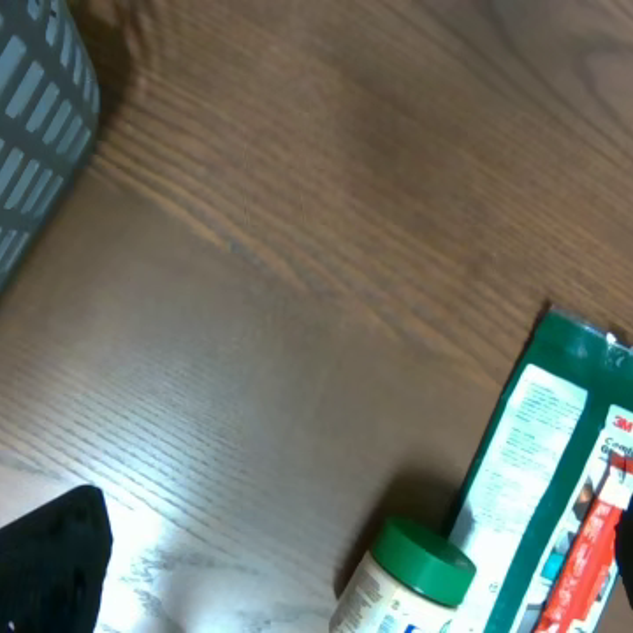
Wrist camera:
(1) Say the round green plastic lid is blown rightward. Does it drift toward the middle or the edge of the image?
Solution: The edge.
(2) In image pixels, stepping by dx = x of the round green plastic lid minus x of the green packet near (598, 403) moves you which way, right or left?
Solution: Left.
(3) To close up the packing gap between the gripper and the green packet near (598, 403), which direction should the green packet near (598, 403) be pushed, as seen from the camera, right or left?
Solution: Left.
